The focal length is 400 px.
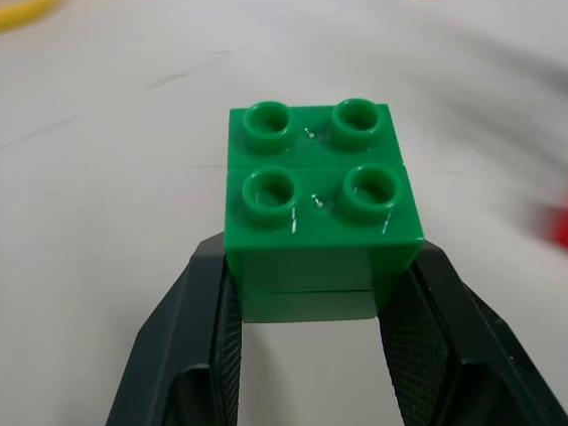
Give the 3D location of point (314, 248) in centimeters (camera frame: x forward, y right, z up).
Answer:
(6.7, 0.5, -0.6)

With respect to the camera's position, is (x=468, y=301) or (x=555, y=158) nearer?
(x=468, y=301)

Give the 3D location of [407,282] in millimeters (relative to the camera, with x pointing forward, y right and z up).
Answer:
(76, 23, -13)

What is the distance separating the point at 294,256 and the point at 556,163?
0.777ft

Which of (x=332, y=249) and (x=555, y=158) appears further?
(x=555, y=158)

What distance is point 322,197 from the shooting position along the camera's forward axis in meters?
0.07

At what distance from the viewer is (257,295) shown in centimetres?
8.2

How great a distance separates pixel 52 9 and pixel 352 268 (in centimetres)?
40.1

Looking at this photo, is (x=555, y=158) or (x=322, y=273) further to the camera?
(x=555, y=158)

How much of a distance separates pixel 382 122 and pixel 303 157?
1.7cm

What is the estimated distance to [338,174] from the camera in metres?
0.07

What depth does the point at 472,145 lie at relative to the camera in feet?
0.81

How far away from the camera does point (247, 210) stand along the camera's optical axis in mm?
68

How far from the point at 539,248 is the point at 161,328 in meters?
0.19

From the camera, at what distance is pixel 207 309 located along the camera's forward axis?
6.5 centimetres

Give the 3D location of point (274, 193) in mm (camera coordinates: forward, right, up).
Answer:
(72, -2, 3)

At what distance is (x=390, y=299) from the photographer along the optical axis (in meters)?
0.08

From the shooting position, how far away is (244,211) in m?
0.07

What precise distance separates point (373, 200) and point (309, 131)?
0.066 ft

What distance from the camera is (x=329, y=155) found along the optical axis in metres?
0.08

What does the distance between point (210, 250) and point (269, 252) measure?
0.058 ft
